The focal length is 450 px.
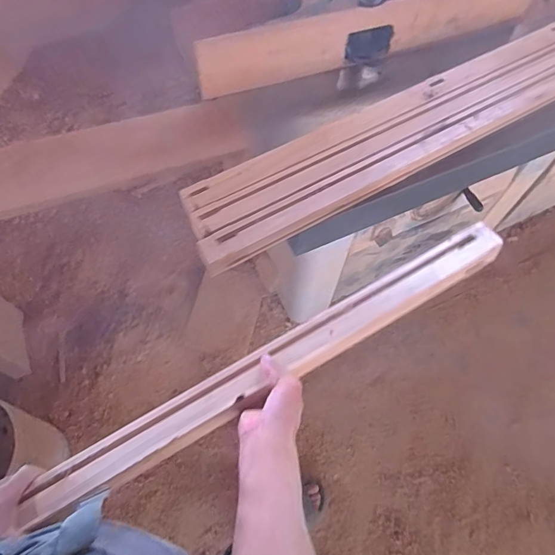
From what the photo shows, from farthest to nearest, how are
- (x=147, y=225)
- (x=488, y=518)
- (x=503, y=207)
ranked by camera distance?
(x=147, y=225) > (x=503, y=207) > (x=488, y=518)

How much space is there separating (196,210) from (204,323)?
850mm

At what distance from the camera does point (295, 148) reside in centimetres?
83.2

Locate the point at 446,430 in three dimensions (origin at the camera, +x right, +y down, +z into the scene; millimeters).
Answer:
(538, 487, 1417)

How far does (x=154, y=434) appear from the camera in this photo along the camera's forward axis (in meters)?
0.566

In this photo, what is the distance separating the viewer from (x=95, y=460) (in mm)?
554

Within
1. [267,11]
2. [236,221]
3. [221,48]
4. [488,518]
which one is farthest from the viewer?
[488,518]

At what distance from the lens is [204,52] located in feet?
2.925

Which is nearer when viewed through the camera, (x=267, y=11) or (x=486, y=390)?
(x=267, y=11)

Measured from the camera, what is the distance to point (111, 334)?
148.4 centimetres

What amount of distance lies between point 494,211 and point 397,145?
75.0cm

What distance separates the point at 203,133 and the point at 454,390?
45.03 inches

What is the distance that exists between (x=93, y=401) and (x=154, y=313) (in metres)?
0.345

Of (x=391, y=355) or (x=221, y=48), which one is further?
(x=391, y=355)

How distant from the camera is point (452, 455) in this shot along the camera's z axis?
1.386 m

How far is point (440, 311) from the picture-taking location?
1.592 metres

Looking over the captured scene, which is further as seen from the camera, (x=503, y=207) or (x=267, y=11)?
(x=503, y=207)

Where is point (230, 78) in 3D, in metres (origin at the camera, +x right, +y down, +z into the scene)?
(-0.101, -0.424, 0.950)

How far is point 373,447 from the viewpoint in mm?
1392

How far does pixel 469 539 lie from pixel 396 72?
1.268m

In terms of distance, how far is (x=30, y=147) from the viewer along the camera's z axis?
89.4 centimetres

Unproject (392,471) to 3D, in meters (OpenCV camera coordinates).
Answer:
(0.351, 0.592, 1.362)

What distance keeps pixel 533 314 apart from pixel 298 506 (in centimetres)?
149.2
